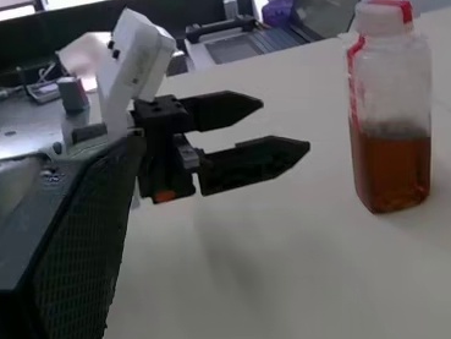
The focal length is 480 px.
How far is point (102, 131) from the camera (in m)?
0.277
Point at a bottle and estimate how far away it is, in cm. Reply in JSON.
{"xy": [391, 124], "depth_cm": 34.7}
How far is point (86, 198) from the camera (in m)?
0.073
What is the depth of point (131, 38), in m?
0.274
